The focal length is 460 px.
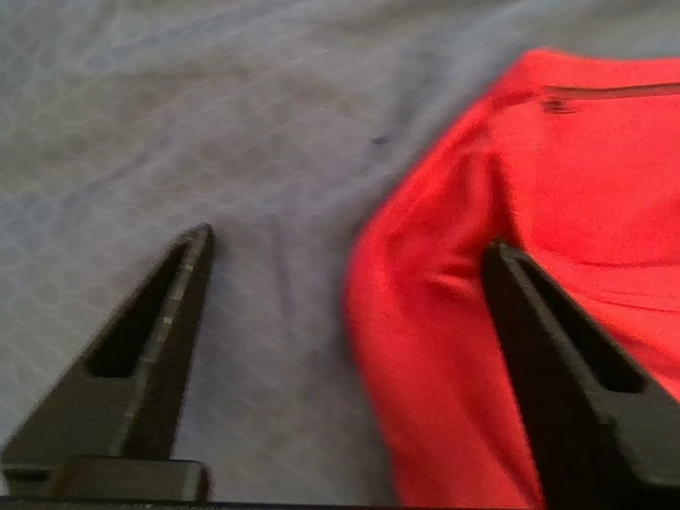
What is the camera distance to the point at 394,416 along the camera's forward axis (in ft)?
0.39

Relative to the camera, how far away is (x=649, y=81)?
144 mm

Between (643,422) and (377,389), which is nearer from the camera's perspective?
(643,422)

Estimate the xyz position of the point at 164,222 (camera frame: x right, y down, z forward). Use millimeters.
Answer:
(-48, -9, 122)

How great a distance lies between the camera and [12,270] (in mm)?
119

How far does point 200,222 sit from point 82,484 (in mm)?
81

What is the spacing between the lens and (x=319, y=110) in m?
0.13

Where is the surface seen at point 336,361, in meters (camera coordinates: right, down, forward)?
(-0.001, 0.028, 0.122)

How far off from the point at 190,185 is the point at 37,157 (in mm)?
44

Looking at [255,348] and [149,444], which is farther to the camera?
[255,348]

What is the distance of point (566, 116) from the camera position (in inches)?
5.32

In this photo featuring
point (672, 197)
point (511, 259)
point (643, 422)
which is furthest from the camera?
point (672, 197)

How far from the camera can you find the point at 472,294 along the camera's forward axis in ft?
0.41

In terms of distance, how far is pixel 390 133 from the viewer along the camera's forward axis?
13.2 centimetres

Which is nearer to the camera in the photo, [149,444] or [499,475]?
[149,444]

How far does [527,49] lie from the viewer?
14.1 cm

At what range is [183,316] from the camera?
0.09 meters

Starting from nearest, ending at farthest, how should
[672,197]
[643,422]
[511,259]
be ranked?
[643,422], [511,259], [672,197]

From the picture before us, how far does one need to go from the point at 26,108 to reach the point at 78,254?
0.151 feet

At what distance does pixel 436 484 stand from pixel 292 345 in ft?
0.17

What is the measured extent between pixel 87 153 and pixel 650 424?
0.14 m

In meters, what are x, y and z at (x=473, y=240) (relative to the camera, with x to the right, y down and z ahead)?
(0.035, -0.004, 0.124)

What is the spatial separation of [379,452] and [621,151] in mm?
109
